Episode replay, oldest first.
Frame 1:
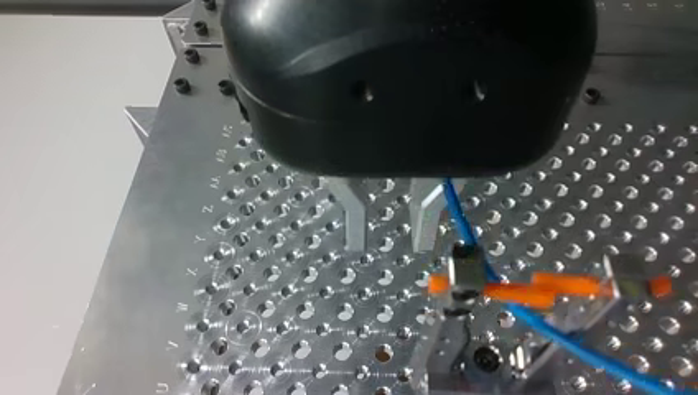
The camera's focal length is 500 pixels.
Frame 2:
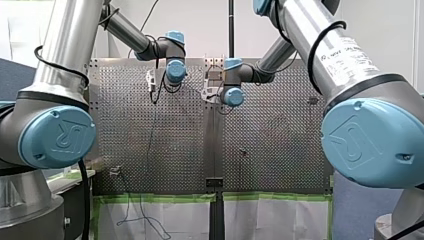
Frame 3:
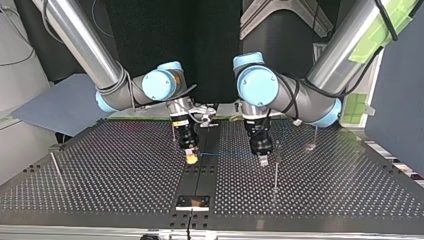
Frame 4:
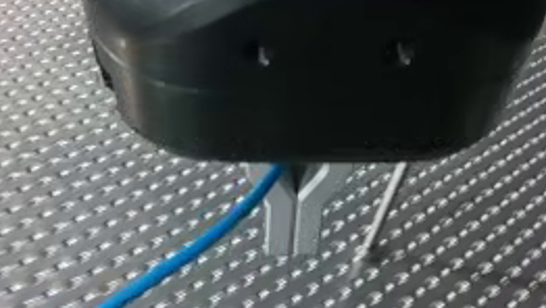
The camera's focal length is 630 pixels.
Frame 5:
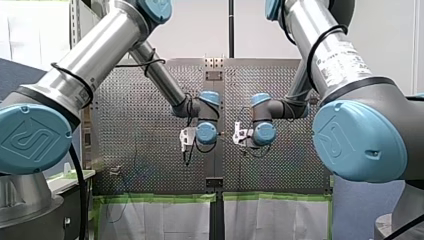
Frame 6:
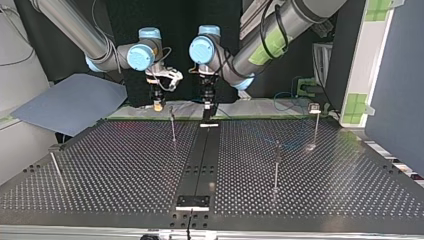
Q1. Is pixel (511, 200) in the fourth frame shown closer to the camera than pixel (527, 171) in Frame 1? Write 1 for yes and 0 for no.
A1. 0

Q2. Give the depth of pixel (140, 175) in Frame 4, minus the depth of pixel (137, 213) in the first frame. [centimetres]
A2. 15.0

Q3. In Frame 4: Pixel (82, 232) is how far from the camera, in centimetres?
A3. 38.5

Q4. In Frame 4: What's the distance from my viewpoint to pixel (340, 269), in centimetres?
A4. 40.4

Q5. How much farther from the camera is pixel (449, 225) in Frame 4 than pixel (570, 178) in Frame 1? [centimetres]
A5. 15.6

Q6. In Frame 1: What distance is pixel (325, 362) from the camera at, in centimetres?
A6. 24.1

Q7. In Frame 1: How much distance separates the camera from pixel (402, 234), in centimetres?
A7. 27.6

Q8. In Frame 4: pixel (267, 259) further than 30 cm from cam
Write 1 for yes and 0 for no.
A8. 1

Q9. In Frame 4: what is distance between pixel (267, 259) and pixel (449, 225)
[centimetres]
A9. 14.1

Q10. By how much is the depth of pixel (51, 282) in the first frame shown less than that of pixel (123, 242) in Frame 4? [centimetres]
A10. 8.8

